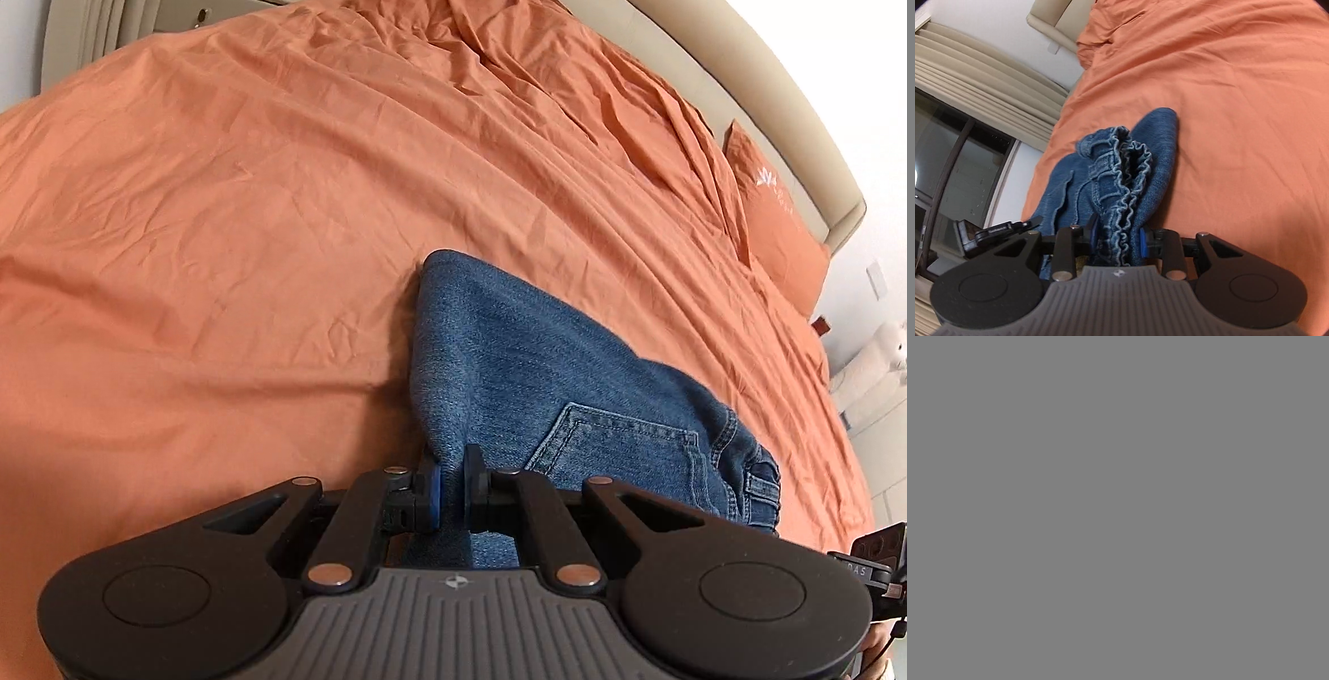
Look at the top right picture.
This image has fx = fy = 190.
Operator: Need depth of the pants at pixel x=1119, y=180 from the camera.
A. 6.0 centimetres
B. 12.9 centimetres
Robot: B.
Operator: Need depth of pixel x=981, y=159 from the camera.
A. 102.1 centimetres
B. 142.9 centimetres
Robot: B.
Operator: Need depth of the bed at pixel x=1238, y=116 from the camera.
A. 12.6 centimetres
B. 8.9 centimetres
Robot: A.
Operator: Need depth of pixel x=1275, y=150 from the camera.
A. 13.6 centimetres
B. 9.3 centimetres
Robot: B.
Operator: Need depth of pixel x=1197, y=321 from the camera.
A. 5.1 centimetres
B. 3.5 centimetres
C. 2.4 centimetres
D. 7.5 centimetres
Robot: B.
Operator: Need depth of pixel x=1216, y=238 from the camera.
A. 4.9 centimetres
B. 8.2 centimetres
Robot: B.
